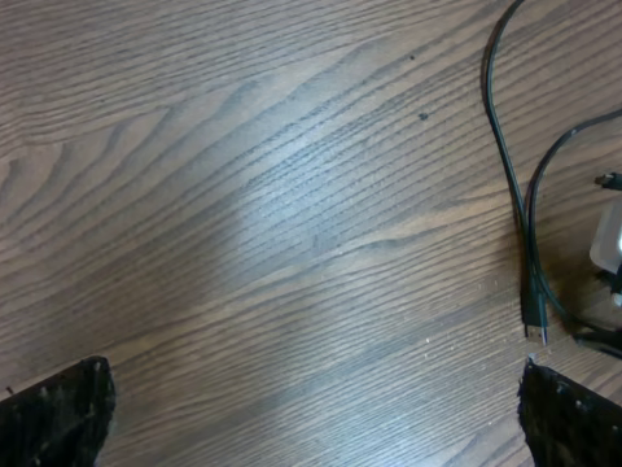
the plug at (537, 328) offset from the fingertips along pointing direction ... 17.6 centimeters
the plug at (537, 328) L/R of the jaws ... right
